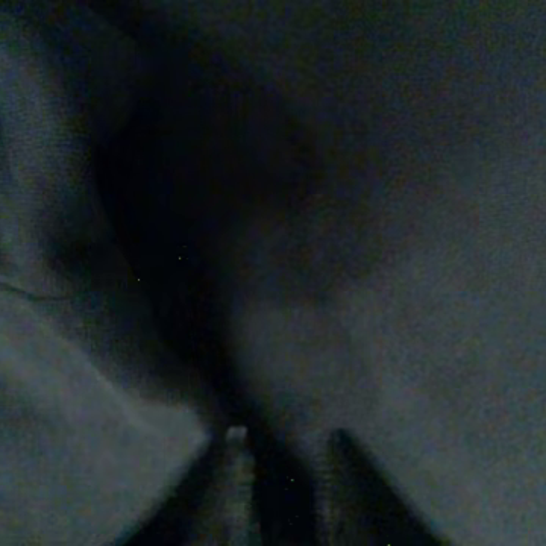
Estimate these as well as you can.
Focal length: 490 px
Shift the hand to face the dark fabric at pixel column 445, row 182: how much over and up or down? right: 0.035 m / up: 0.045 m
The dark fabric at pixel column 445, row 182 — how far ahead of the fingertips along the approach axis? about 0.031 m
